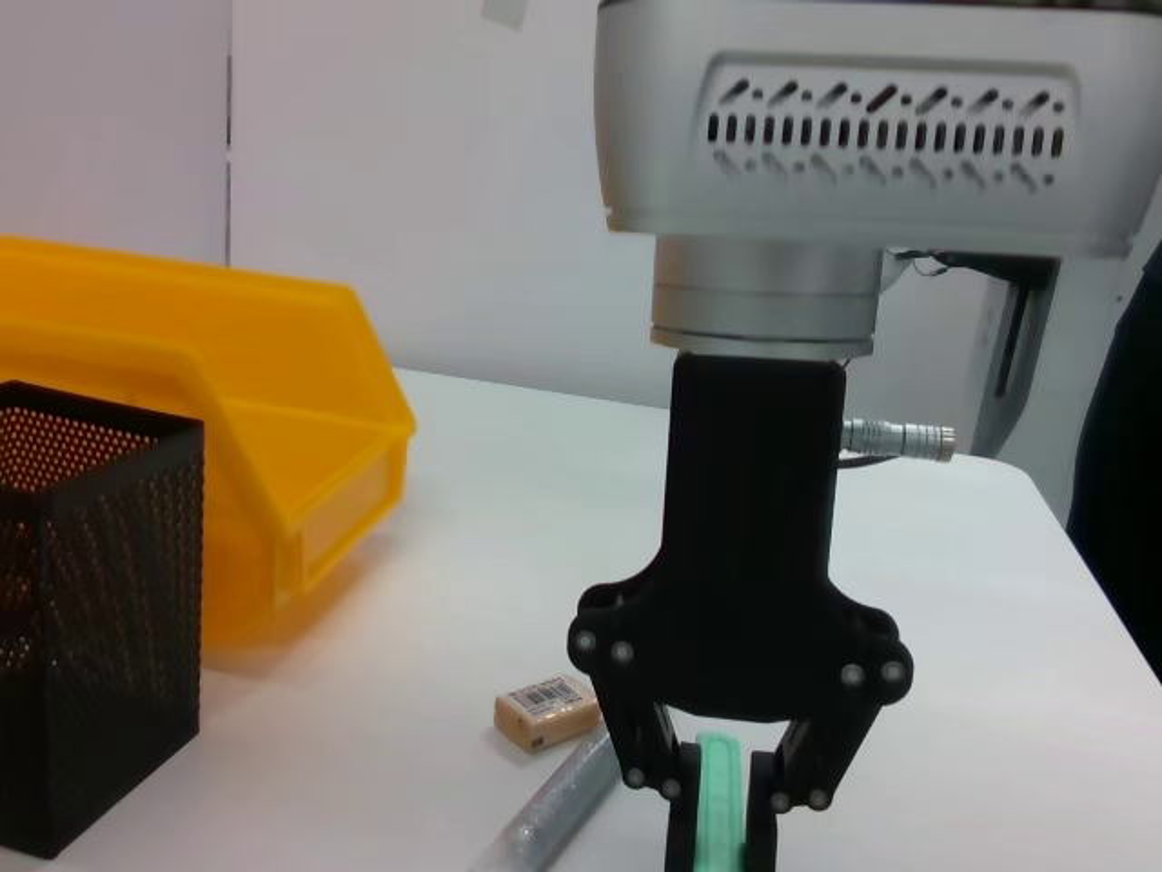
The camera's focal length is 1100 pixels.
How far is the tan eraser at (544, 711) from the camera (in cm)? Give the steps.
Physical span ≈ 2.3 cm
Opposite edges: (535, 683), (555, 743)
Span in the image = sqrt((555 - 535)^2 + (743 - 683)^2) = 63 px
Depth = focal length * physical span / span in the image = 1100 * 2.3 / 63 = 40.2 cm
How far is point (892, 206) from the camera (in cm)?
19.6
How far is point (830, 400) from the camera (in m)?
0.23
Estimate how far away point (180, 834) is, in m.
0.32
